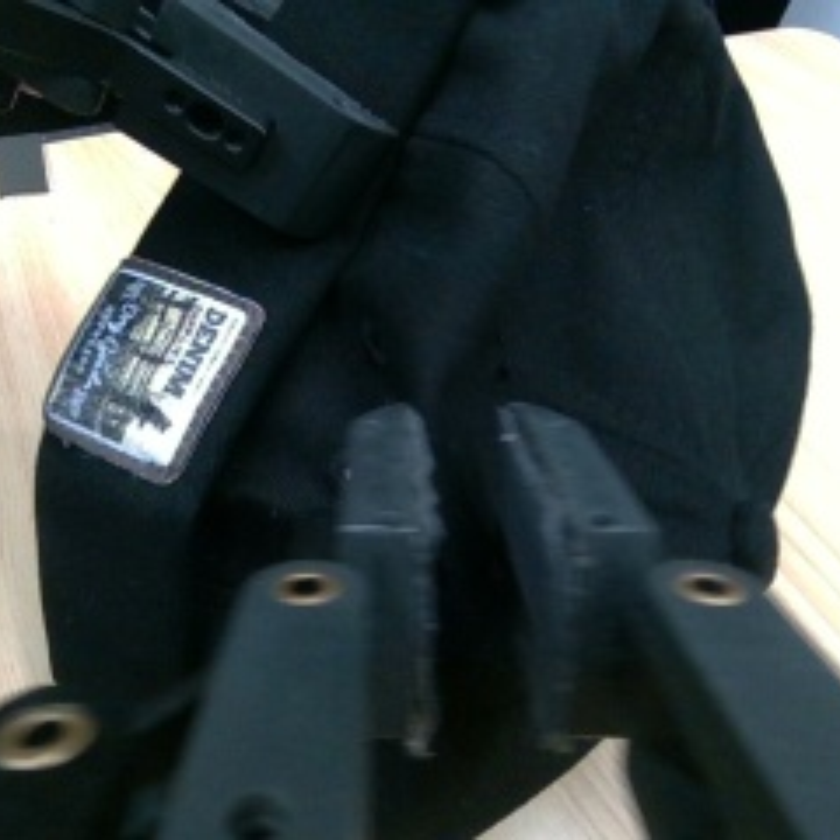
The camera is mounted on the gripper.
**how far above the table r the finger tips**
106 mm

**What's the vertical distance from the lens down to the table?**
194 mm

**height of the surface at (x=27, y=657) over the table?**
0 mm

